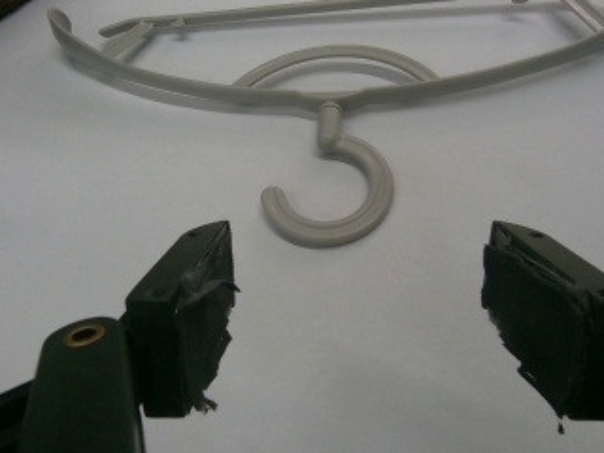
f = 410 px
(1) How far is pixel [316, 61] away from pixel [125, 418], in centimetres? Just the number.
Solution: 24.6
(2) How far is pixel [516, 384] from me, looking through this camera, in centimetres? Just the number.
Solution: 14.6
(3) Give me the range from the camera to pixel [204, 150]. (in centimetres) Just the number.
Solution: 23.2
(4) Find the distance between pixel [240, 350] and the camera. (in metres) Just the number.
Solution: 0.169
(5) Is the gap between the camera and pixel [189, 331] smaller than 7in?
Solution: Yes
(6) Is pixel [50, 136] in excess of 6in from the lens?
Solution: Yes
